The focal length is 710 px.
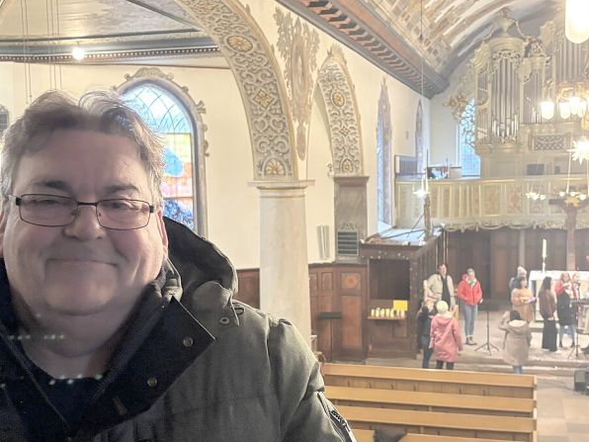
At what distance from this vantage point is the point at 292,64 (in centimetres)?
914

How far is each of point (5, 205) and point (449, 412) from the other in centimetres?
750

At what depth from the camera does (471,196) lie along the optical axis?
60.1 feet

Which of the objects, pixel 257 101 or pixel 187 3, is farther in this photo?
pixel 257 101

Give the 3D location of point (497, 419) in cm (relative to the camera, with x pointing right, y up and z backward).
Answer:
(210, -206, -741)

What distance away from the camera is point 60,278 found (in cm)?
120

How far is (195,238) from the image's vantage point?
1.45 metres

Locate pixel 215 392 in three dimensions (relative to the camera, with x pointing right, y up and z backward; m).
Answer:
(-0.14, -0.30, -1.25)

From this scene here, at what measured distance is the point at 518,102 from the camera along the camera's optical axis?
17.9 meters

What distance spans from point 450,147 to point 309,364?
22.1m

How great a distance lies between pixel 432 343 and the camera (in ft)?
37.5

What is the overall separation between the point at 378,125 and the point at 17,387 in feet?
48.5

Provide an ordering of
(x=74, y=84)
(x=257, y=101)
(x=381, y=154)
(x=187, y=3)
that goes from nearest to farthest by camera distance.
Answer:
(x=187, y=3) < (x=257, y=101) < (x=74, y=84) < (x=381, y=154)

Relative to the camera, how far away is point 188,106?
44.2ft

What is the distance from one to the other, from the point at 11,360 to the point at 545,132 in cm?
1830

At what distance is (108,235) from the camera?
1.23m

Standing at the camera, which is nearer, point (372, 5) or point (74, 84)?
point (372, 5)

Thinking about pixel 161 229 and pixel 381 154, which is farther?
pixel 381 154

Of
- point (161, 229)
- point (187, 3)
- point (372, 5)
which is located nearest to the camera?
point (161, 229)

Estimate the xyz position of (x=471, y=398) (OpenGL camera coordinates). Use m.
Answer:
(2.02, -2.03, -8.13)

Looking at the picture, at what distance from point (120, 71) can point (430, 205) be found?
777 cm

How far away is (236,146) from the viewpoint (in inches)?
543

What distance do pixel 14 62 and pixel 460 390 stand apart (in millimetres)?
9206
